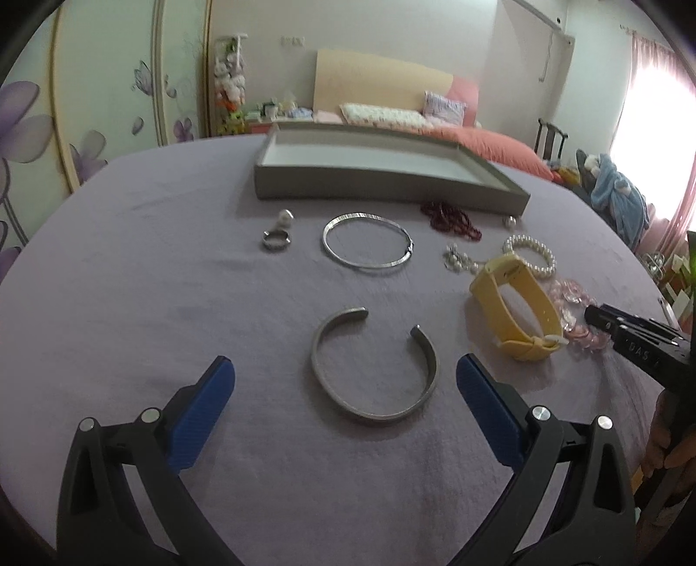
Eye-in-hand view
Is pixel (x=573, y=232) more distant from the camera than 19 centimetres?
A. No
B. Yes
B
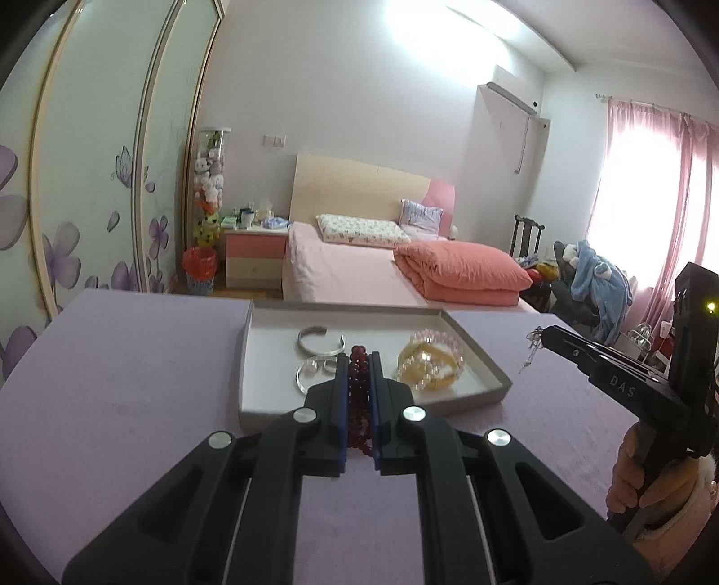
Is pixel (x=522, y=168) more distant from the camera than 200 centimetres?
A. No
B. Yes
B
